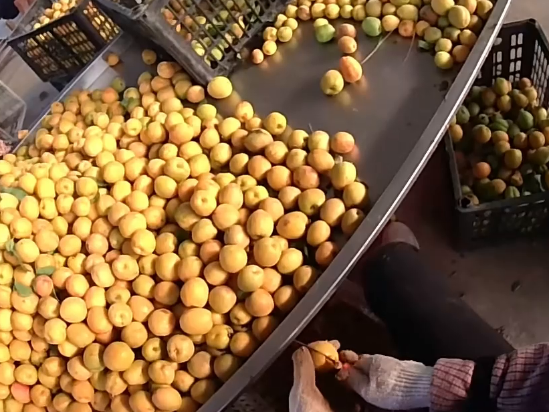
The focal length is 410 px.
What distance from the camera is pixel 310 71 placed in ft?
2.85

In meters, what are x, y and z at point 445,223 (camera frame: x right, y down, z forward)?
(0.424, 0.057, 0.961)

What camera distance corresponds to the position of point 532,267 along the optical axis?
2.731 ft

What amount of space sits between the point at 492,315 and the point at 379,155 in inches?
19.43

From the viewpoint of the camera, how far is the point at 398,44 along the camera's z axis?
2.577 ft

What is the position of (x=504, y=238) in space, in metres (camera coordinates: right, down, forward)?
(0.548, 0.101, 0.873)

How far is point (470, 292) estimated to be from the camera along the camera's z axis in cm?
87.9

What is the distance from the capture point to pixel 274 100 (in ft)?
2.83

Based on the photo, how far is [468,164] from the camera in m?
0.94

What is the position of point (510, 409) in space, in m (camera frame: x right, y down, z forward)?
(0.253, 0.232, 0.351)

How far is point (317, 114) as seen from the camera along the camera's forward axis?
79.9cm

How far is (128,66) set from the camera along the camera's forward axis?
3.810ft

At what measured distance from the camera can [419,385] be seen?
416 mm
